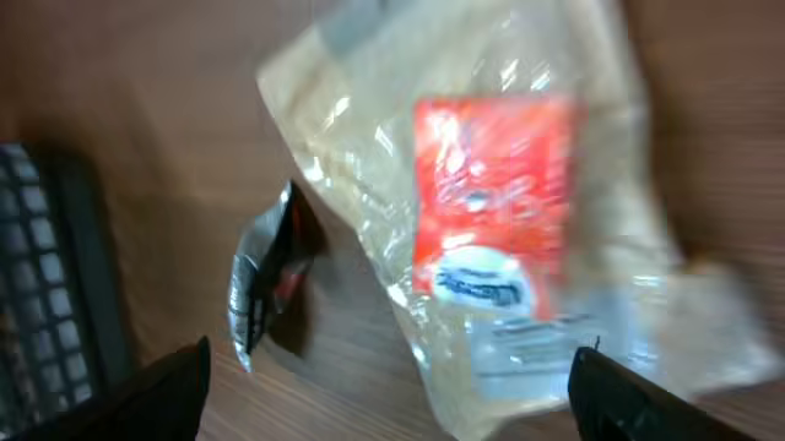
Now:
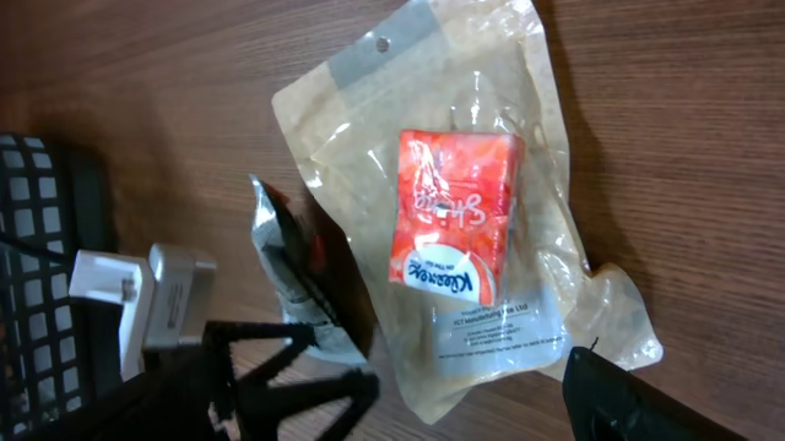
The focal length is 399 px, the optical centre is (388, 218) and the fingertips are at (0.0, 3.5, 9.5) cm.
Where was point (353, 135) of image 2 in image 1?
[356, 112]
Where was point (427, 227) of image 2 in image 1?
[458, 224]
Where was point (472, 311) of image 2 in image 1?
[518, 321]
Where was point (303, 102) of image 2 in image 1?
[293, 77]
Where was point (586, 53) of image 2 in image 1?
out of view
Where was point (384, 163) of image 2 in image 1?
[397, 145]
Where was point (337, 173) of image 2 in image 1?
[341, 159]
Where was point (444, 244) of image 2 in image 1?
[483, 245]
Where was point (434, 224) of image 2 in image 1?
[468, 220]
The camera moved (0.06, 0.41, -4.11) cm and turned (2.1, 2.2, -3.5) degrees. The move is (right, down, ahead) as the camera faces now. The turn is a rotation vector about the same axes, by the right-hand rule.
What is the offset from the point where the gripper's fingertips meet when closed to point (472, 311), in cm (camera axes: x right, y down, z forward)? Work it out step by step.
In image 1: (518, 321)
Lens distortion: small
Corrected for the turn = (518, 321) rotated by (-2.1, -2.2, 3.5) degrees = (496, 343)
Shift in y = 343 - 311 = 32 px
Pixels from centre = 343 - 218 = 125 px
Depth = (focal length * move down - pixels from centre * move ahead) / shift = (399 * 0.41 - 125 * (-4.11)) / 32 = (163.59 - (-513.75)) / 32 = 677.34 / 32 = 21.2 cm
Right of the camera = (x - centre x) * depth / focal length = (472 - 388) * 21.2 / 399 = 4.5 cm
Down from the camera = (y - centre y) * depth / focal length = (311 - 218) * 21.2 / 399 = 4.9 cm
Offset = (right, down, depth) - fingertips = (4.5, 4.9, 21.2) - (0.0, 3.5, 9.5) = (4.5, 1.4, 11.7) cm
Would the fingertips close on that exact spot? no
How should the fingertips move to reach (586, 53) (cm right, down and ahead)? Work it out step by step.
In image 1: out of view, so can't triangulate
Depth ~ 18.9 cm
Right of the camera = (x - centre x) * depth / focal length = (586 - 388) * 18.9 / 399 = 9.4 cm
Down from the camera = (y - centre y) * depth / focal length = (53 - 218) * 18.9 / 399 = -7.8 cm
Offset = (right, down, depth) - fingertips = (9.4, -7.8, 18.9) - (0.0, 3.5, 9.5) = (9.4, -11.3, 9.4) cm
Would the fingertips close on that exact spot? no
